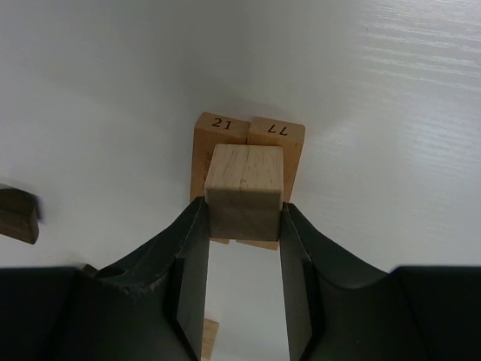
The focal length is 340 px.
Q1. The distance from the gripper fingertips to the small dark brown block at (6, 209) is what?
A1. 16.3cm

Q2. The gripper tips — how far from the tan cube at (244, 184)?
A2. 2.3cm

